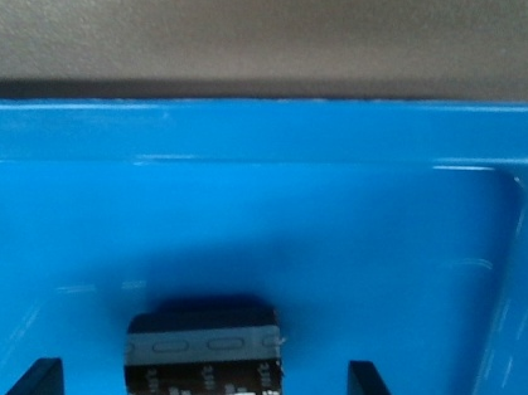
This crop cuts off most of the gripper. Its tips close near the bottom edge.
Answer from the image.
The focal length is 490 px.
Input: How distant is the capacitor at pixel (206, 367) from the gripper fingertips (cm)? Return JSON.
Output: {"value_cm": 2.7}
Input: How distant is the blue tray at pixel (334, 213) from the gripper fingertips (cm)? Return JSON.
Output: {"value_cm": 7.3}
